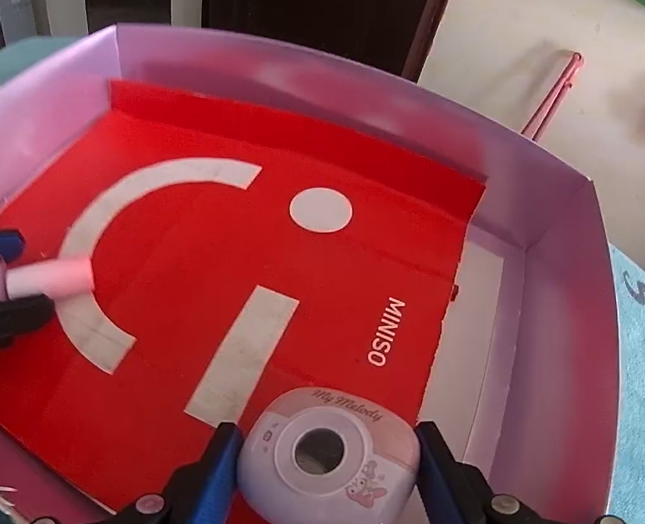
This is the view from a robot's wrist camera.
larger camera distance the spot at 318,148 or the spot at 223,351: the spot at 318,148
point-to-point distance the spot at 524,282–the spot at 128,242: 21 cm
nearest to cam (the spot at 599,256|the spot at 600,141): the spot at 599,256
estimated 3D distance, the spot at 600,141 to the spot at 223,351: 119 cm
